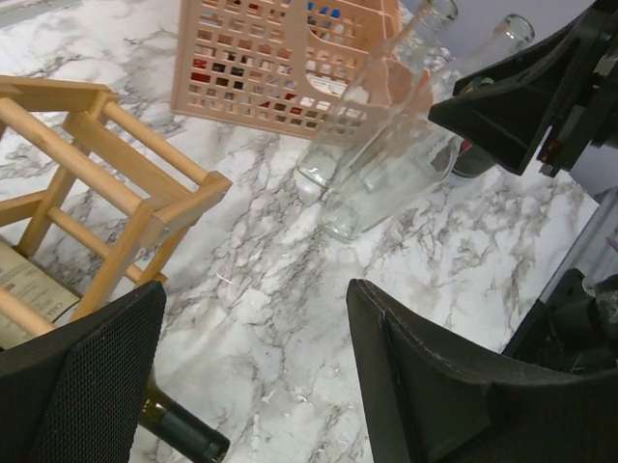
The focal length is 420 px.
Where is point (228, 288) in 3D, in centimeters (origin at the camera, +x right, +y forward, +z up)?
(-8.9, 45.4, -6.3)

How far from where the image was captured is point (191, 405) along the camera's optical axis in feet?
1.312

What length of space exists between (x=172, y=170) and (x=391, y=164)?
9.83 inches

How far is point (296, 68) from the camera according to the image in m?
0.449

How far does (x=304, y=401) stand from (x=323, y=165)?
28.5cm

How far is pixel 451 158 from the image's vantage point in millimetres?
384

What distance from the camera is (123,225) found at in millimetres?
438

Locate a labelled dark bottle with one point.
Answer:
(10,285)

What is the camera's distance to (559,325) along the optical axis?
0.575 m

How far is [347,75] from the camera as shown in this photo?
56.9 cm

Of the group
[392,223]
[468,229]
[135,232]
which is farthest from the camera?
[468,229]

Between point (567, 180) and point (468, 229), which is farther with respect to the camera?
point (567, 180)

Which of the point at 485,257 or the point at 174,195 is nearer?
the point at 174,195

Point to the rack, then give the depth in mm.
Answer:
(65,159), 212 mm

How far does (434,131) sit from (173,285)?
29.5 cm

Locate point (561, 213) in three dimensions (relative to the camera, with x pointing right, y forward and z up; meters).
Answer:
(0.398, 0.691, 0.028)

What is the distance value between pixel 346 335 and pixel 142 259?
0.243m

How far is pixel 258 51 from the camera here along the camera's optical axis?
16.87 inches

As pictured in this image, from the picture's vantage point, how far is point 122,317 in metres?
0.104
